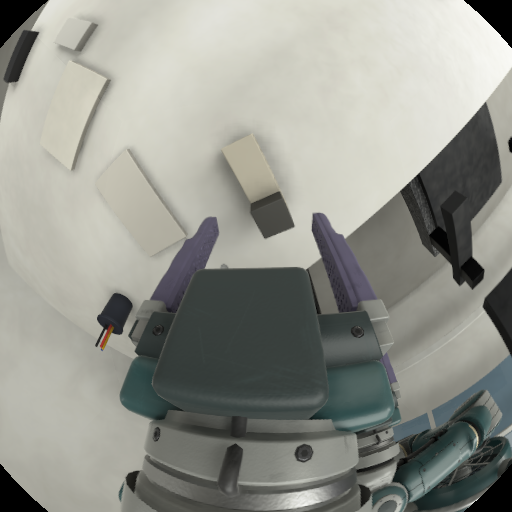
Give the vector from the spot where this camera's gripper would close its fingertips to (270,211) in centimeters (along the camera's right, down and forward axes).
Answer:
(1.3, -3.4, 10.5)

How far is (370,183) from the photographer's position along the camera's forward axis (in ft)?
1.077

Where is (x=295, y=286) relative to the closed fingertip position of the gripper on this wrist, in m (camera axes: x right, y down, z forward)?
(0.002, 0.035, -0.122)

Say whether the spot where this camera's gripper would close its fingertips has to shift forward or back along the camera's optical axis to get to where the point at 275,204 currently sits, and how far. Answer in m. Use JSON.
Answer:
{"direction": "forward", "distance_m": 0.098}

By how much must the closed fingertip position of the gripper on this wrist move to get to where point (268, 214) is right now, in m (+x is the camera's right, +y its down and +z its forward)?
(0.010, -0.030, 0.107)

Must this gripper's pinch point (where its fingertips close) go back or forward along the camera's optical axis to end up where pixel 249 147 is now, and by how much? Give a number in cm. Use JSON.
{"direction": "forward", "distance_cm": 8.3}

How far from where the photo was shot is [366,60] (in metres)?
0.184

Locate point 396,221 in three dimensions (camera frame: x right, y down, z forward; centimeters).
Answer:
(104.0, -25.5, 120.0)

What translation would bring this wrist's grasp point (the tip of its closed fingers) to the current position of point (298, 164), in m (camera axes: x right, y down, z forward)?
(0.067, -0.132, 0.150)

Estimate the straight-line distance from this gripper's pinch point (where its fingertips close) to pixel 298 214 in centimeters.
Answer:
22.7

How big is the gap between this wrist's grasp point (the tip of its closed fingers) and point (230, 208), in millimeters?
218

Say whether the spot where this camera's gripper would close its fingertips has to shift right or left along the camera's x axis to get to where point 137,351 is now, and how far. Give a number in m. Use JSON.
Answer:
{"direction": "left", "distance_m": 0.047}

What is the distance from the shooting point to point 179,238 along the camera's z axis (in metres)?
0.393

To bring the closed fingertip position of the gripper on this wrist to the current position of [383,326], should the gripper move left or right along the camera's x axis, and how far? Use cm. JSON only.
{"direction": "right", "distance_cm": 4.4}

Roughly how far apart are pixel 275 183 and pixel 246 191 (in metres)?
0.045

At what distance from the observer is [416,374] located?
1150 mm

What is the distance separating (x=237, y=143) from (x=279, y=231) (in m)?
0.142

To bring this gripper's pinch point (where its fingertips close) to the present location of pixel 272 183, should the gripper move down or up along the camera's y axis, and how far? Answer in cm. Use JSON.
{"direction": "up", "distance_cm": 7.9}

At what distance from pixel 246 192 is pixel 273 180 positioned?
4.5 centimetres

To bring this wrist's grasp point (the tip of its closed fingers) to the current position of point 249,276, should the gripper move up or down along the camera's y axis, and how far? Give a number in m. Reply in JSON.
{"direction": "down", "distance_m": 0.033}
